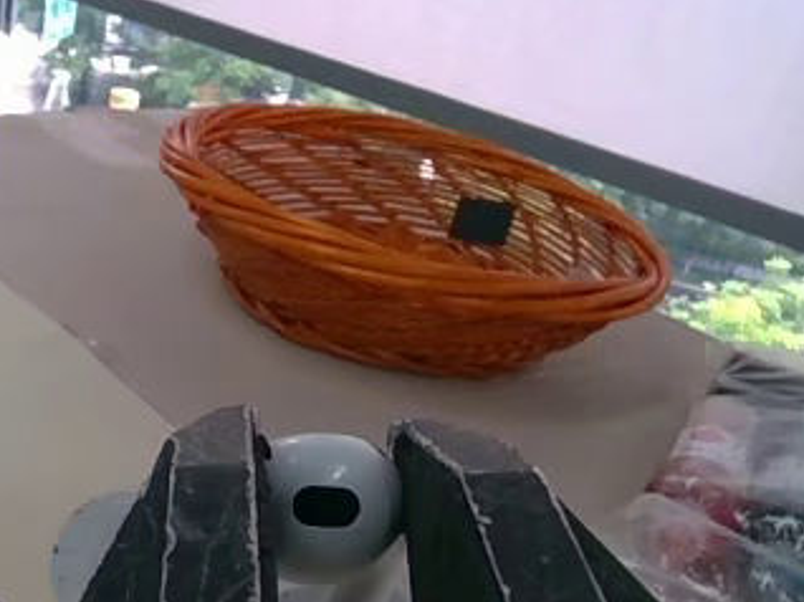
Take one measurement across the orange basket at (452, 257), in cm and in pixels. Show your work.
Physical size: about 23.2 cm
Endpoints: (182, 190), (650, 307)
Size in pixels = sqrt((650 - 182)^2 + (307 - 190)^2) = 482 px
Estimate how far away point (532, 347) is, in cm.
46.7
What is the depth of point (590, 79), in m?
0.843
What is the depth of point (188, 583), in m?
0.068
